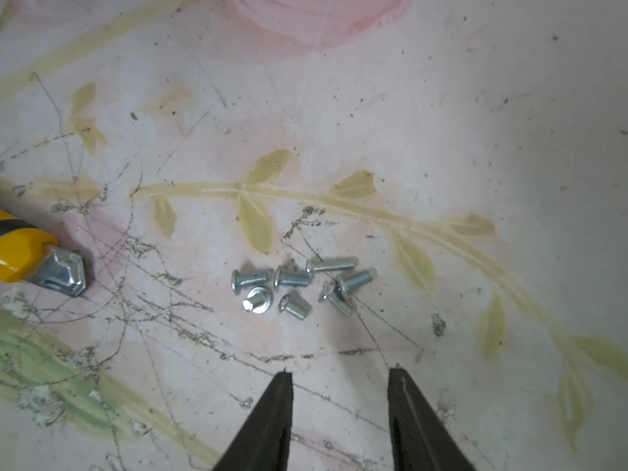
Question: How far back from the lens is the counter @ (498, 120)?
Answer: 119 millimeters.

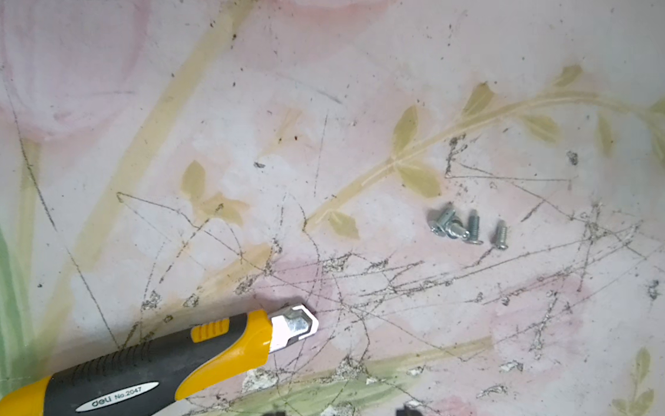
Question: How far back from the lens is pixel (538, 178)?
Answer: 236 millimeters.

